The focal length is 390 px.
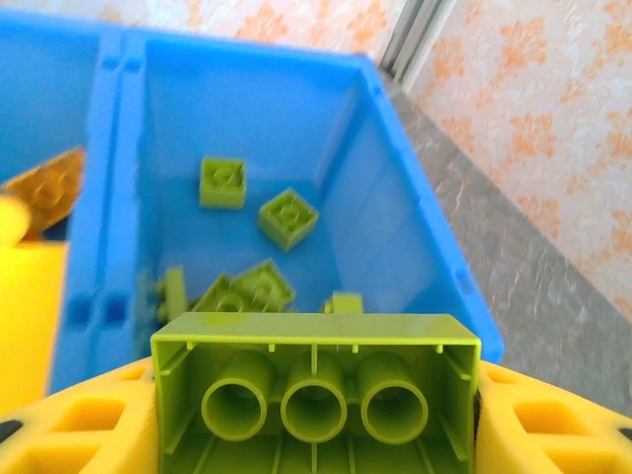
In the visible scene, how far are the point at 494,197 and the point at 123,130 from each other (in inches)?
13.82

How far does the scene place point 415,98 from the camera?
0.53m

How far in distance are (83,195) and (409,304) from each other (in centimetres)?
16.0

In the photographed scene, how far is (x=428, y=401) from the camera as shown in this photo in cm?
8.6

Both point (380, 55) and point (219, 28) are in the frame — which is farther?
point (380, 55)

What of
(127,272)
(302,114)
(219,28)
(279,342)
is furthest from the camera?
(219,28)

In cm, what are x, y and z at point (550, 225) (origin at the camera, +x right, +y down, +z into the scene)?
(26.9, -1.4, 43.3)

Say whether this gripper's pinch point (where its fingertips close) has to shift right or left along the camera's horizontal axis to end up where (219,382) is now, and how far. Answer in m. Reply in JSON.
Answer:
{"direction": "left", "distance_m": 0.019}

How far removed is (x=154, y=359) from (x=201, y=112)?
0.22 metres

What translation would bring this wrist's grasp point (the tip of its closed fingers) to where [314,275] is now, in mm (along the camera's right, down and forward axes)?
(1, -8, 190)

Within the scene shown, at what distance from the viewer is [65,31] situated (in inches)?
7.91

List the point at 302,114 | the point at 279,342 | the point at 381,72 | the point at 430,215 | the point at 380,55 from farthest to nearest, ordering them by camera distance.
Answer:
the point at 380,55 > the point at 381,72 > the point at 302,114 > the point at 430,215 > the point at 279,342

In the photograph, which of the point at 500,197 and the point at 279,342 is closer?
the point at 279,342

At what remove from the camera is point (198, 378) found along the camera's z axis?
8.6cm

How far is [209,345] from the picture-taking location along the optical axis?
0.274ft

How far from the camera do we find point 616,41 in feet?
1.10

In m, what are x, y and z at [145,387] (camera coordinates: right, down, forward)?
(-0.033, 0.029, 0.076)

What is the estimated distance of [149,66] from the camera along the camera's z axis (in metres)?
0.22

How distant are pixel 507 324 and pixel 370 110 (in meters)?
0.20

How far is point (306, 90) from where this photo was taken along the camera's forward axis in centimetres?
26.2

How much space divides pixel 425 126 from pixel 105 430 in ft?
1.43

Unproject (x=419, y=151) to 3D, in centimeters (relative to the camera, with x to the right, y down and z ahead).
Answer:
(11.3, -9.1, 40.7)

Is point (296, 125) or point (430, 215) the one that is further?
point (296, 125)

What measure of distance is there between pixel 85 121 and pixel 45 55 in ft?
0.14

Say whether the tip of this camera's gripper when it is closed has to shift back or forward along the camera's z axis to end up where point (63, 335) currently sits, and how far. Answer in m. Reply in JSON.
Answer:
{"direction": "forward", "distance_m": 0.026}

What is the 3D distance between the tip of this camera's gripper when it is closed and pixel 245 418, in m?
0.02

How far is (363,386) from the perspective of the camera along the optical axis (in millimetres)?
80
